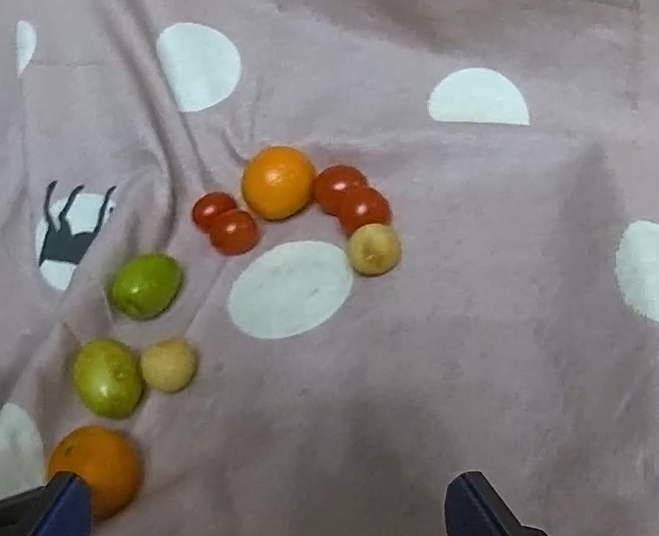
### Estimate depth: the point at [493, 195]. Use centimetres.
26.6

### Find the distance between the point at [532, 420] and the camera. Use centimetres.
17.7

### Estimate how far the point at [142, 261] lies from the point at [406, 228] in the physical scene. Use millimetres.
149

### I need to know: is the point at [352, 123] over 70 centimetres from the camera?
no

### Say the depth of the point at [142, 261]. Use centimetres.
27.0

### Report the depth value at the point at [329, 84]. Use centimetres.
33.0

